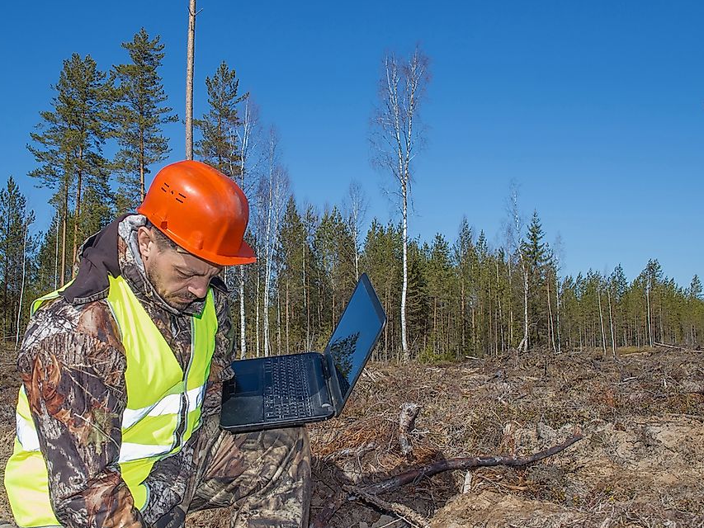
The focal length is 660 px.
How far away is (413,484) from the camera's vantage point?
460cm

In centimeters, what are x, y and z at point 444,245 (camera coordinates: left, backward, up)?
(-793, -5797, 157)

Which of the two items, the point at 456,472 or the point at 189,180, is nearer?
the point at 189,180

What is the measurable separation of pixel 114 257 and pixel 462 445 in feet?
12.1

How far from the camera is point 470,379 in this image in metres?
10.7

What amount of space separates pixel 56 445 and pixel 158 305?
0.66 metres

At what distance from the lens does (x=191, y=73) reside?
12948mm

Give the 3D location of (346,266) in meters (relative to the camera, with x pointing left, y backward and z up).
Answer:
(0.41, -40.29, -0.19)

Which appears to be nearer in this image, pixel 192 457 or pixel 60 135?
pixel 192 457

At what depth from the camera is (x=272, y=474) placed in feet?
9.88

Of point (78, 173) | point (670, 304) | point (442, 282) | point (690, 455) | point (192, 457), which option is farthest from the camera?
point (670, 304)

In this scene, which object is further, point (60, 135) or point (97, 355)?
point (60, 135)

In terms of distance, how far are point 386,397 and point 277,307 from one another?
2649cm

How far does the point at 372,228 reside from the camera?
54.8 m

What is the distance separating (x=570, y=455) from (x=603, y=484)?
0.55 metres

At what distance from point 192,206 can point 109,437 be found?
34.6 inches

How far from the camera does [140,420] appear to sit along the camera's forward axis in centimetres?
251

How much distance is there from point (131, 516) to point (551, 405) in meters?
5.64

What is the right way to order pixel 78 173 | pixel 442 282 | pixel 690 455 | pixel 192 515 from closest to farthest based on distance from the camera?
pixel 192 515
pixel 690 455
pixel 78 173
pixel 442 282

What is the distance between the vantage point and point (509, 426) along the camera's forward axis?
18.5 ft

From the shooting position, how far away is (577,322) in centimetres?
6816

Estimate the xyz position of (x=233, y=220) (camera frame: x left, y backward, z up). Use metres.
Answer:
(0.45, -2.47, 0.16)

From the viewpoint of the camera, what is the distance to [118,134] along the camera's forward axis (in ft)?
74.8
